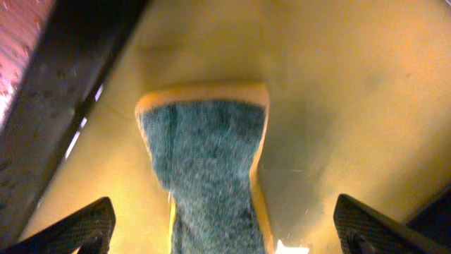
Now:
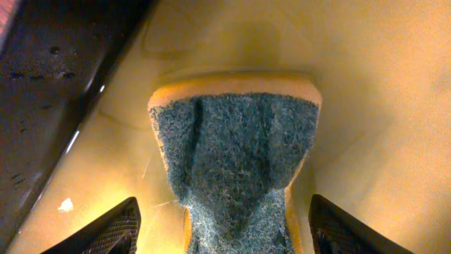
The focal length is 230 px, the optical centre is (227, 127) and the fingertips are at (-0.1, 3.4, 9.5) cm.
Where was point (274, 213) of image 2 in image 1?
[241, 193]
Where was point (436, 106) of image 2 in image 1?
[370, 102]
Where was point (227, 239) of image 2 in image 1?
[200, 213]
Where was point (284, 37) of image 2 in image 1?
[247, 52]
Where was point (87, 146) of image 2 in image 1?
[88, 141]
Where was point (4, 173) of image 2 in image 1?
[18, 171]
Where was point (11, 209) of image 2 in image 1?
[23, 203]
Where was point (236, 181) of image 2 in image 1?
[205, 167]
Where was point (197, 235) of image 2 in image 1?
[180, 214]
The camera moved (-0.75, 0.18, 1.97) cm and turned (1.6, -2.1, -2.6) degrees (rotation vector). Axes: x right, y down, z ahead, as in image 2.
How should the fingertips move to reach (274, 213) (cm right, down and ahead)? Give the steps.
In image 1: (241, 193)
Lens distortion: small
With the camera's turn undone = (241, 193) rotated by (-1.6, 2.1, 2.6) degrees = (246, 201)
Parallax in x = 246 - 274 = -28 px
Pixels from centre = 246 - 227 = 19 px
Depth = (focal length * move right - pixels from centre * move ahead) / parallax = (230 * (-0.75) - 19 * 1.97) / (-28) = (-172.5 - 37.43) / (-28) = -209.93 / (-28) = 7.5 cm
Right of the camera = (x - centre x) * depth / focal length = (274 - 227) * 7.5 / 230 = 1.5 cm
Down from the camera = (y - centre y) * depth / focal length = (213 - 127) * 7.5 / 230 = 2.8 cm
From the fingertips = (right, down, depth) - fingertips = (1.5, 2.8, 7.5) - (-0.1, 3.4, 9.5) = (1.6, -0.6, -2.0) cm
Between the fingers? maybe
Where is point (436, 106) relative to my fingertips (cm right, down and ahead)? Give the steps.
In image 1: (370, 102)
Lens distortion: small
With the camera's turn undone = (370, 102) rotated by (-1.6, 2.1, 2.6) degrees = (382, 115)
Parallax in x = 382 - 436 = -54 px
Pixels from centre = 382 - 227 = 155 px
Depth = (focal length * move right - pixels from centre * move ahead) / parallax = (230 * (-0.75) - 155 * 1.97) / (-54) = (-172.5 - 305.35) / (-54) = -477.85 / (-54) = 8.8 cm
Right of the camera ~ 8.2 cm
Down from the camera ~ -0.8 cm
From the fingertips = (right, down, depth) - fingertips = (8.2, -0.8, 8.8) - (-0.1, 3.4, 9.5) = (8.3, -4.2, -0.7) cm
Between the fingers? no
